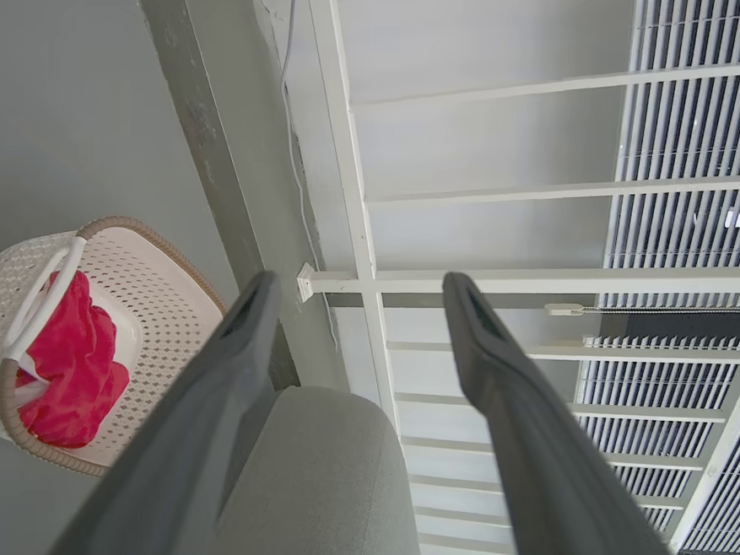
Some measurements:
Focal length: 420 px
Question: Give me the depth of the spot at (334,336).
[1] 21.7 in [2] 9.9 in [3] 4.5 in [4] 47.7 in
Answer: 4

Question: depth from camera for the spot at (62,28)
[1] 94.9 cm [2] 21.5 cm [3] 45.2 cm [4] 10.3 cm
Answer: 3

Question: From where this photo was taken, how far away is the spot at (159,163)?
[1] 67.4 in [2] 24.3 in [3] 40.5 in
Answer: 2

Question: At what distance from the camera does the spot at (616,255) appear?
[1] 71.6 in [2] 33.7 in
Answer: 2

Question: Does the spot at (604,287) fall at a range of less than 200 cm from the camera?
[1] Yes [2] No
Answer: 1

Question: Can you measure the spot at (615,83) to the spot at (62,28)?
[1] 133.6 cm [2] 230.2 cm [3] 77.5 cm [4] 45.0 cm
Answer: 3

